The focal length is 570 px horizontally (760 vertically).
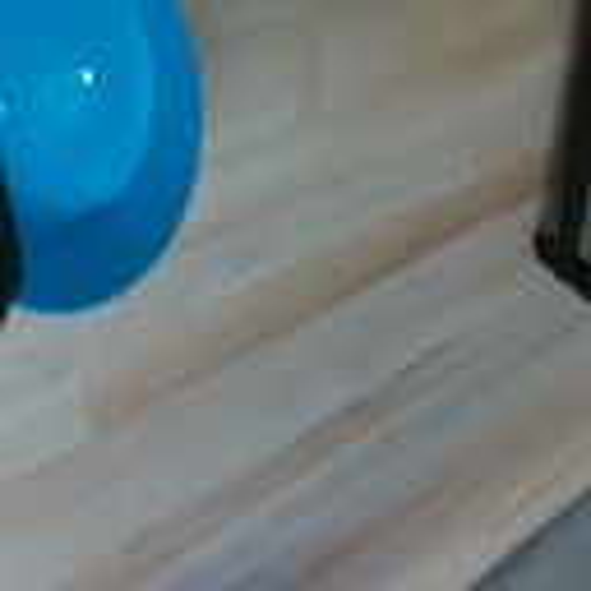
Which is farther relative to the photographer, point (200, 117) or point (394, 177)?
point (394, 177)

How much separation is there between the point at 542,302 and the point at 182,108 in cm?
39.9

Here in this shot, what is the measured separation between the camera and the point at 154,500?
1.309 feet

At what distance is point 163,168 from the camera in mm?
302

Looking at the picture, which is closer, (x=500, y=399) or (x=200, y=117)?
(x=200, y=117)

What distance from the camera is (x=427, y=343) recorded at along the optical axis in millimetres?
486

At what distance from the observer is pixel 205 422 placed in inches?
15.60

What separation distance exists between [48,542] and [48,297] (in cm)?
14.8

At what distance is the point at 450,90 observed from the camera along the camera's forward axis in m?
0.398

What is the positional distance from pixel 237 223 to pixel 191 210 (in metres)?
0.031

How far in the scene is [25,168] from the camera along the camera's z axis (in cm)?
29.3

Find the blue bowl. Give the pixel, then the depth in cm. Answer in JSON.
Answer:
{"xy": [90, 150], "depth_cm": 30.4}

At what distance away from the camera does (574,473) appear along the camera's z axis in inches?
28.67

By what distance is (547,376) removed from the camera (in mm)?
608

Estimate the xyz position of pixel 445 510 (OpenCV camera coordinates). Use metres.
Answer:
(0.157, 0.171, 0.604)

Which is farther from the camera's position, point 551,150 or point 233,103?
point 551,150

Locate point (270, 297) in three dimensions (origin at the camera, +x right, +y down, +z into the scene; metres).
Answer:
(-0.018, 0.002, 0.385)

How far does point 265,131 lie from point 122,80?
83 millimetres
